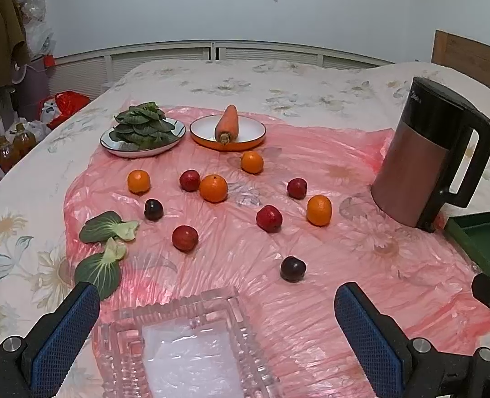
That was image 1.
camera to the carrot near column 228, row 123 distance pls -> 0.571 m
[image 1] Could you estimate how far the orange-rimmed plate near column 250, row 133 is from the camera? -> 0.615 m
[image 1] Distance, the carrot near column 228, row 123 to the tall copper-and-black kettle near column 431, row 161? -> 0.402 m
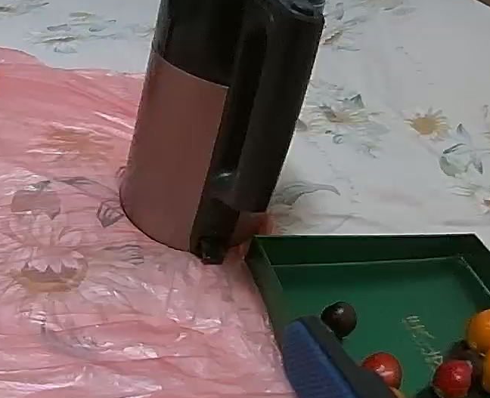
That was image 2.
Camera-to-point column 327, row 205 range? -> 0.500 m
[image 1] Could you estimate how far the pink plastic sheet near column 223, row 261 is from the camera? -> 0.327 m
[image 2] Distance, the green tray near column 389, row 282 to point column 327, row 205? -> 0.114 m
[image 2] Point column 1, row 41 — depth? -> 0.669 m
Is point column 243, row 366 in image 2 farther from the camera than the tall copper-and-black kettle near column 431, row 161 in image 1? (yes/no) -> no
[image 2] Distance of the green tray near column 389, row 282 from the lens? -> 0.427 m
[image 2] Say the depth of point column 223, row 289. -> 0.361 m
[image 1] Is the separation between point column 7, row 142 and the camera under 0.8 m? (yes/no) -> no
